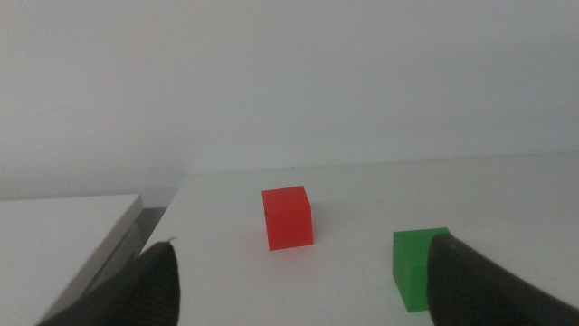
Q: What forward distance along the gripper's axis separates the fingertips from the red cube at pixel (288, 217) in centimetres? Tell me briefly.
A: About 27.9 centimetres along the axis.
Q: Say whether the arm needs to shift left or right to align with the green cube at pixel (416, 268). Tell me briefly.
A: Right, as far as I can tell.
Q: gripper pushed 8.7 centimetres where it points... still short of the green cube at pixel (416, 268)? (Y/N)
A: Y.
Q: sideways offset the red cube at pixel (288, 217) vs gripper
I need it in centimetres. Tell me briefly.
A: Probably 0.5 centimetres to the left.
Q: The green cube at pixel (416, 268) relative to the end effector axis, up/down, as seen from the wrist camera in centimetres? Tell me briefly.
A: Should be 13.0 centimetres down.
